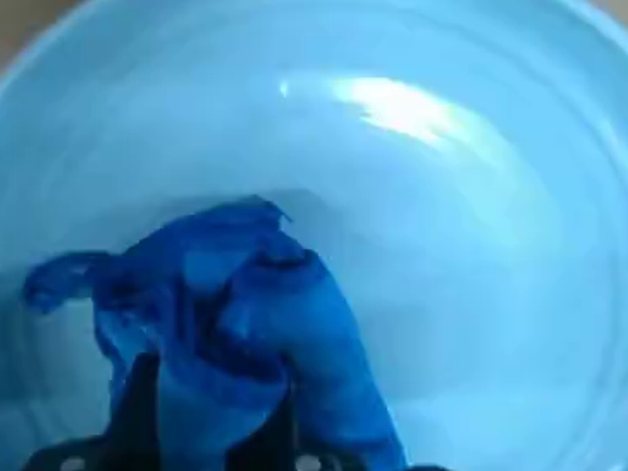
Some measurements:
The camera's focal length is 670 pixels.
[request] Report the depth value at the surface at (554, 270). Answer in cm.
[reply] 17.2 centimeters.
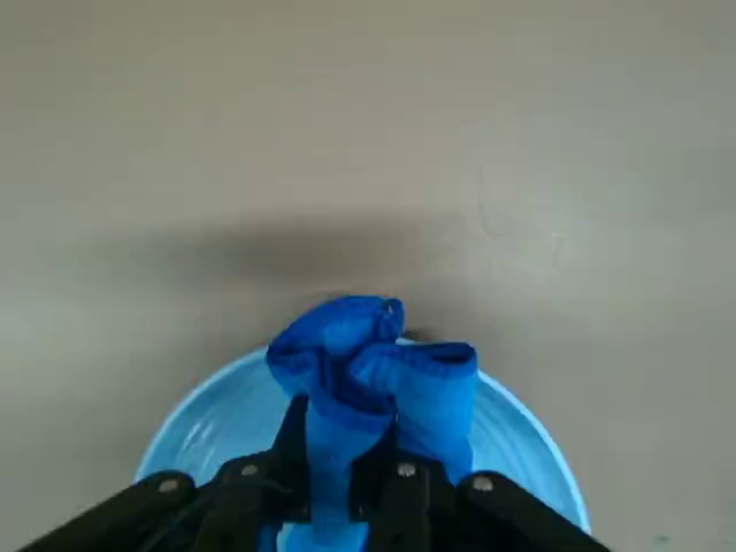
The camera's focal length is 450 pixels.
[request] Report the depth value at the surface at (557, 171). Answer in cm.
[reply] 19.5 centimeters.
